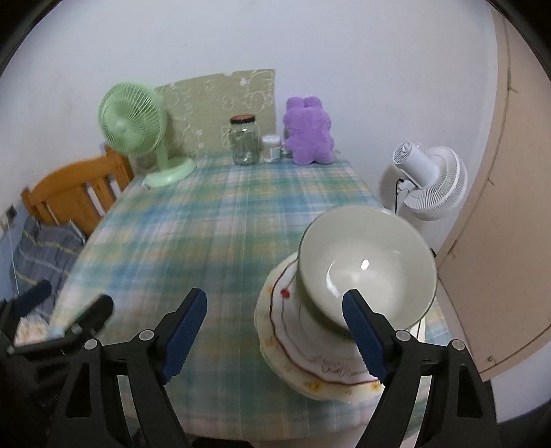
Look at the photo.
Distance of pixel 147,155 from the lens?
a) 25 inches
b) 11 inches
a
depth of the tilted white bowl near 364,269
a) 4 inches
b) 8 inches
b
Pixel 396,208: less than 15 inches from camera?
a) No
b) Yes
a
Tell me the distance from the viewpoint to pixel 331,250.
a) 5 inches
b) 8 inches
b
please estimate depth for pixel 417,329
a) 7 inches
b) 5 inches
a
